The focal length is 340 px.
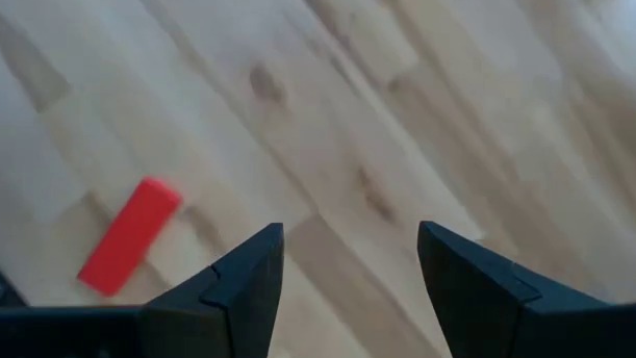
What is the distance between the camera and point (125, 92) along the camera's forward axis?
263 mm

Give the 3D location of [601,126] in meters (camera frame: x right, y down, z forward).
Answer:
(0.230, -0.043, 0.268)

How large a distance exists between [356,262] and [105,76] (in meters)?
0.245

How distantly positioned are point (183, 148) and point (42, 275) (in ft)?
0.492

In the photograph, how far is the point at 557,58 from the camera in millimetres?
266

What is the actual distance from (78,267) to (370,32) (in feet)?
0.967

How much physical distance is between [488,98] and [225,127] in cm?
21.0

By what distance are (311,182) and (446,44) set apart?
0.153 meters

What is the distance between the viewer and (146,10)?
0.260 metres

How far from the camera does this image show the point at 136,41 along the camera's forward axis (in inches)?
10.29

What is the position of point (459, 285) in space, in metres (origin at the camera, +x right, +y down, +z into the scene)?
(0.034, 0.025, 0.079)

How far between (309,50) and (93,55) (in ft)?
0.550

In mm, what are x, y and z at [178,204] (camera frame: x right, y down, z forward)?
(-108, 20, 264)

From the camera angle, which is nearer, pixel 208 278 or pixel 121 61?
pixel 208 278

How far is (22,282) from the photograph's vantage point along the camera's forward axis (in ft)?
0.874

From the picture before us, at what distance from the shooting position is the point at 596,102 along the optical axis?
267mm

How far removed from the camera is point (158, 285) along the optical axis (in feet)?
0.880

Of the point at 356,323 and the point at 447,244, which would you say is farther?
the point at 356,323

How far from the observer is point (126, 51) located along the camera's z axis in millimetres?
262

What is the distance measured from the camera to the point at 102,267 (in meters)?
0.252
